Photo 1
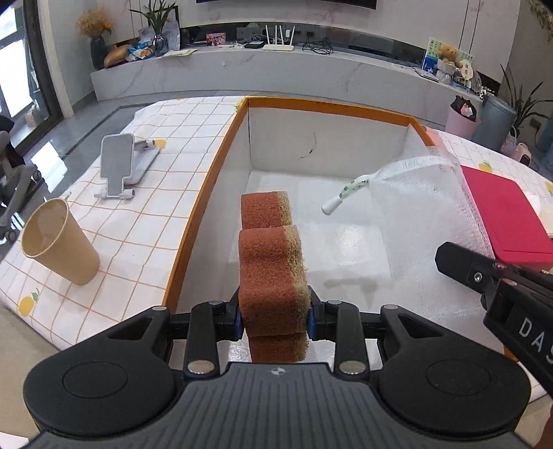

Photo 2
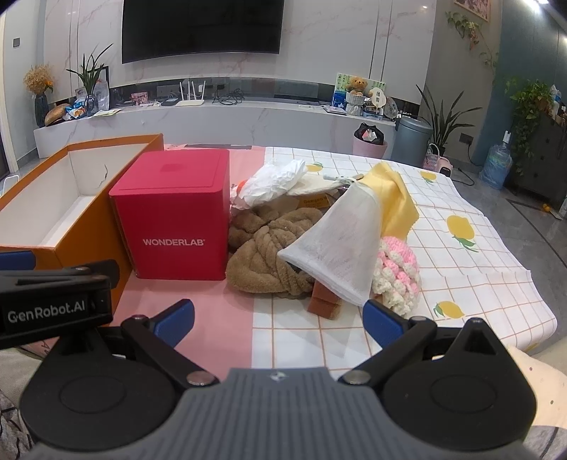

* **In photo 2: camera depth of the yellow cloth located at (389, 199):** 297 millimetres
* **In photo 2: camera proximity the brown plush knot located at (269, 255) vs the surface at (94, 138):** the brown plush knot located at (269, 255)
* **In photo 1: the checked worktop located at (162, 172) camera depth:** 366 millimetres
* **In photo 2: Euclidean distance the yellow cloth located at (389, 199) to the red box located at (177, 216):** 238 millimetres
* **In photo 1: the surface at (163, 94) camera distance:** 1594 millimetres
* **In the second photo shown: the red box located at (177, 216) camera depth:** 235 millimetres
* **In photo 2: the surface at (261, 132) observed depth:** 1676 millimetres
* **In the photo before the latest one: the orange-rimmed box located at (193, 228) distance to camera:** 167 millimetres
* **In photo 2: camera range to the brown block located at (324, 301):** 252 millimetres
